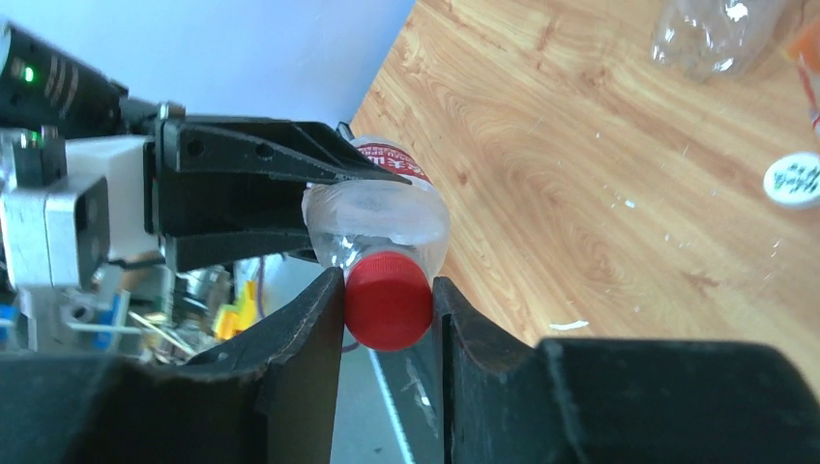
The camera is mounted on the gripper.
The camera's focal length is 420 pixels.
Under the convention that brightness falls off with distance from the lens in a depth image, which object shows up more brightly, the white cap at [793, 174] or the red cap at [388, 294]?
the red cap

To spot the white cap at [793, 174] near the end of an edge-to-edge sweep of the photo, should the sweep begin at the right or left edge?
left

If the white cap at [793, 174] tows the red cap at [388, 294] behind it, which way is the pair heading in the image, right or left?
right

